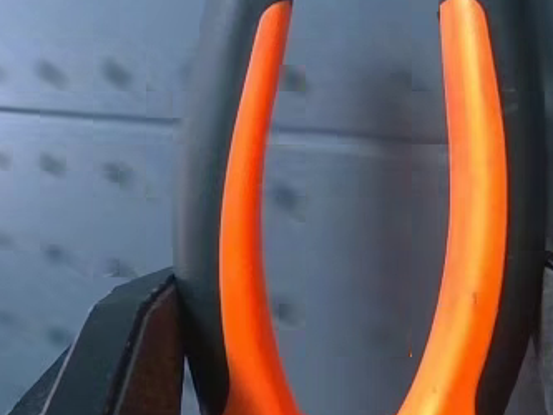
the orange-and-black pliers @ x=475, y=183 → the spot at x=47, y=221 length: 12.6 cm.
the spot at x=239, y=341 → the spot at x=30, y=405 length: 2.7 cm.
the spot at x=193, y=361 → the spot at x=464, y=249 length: 3.8 cm.
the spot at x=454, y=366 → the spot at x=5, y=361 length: 15.6 cm.
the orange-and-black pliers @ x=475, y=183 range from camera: 8.3 cm.
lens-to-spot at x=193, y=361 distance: 8.6 cm.
